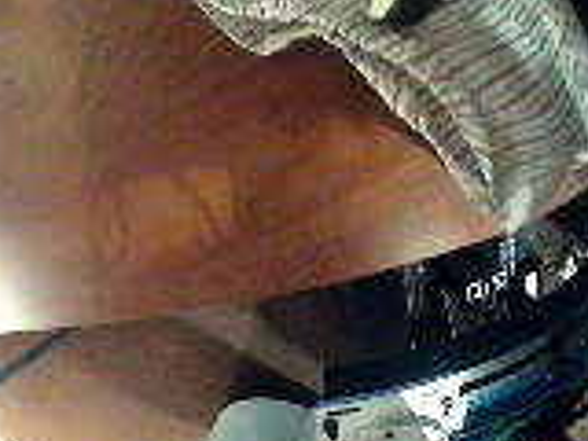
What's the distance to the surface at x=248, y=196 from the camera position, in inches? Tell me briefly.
The camera is 5.6 inches from the surface at x=248, y=196.

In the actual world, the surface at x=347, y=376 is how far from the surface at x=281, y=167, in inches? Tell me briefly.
Just about 8.2 inches.

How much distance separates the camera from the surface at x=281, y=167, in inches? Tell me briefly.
5.4 inches from the camera.

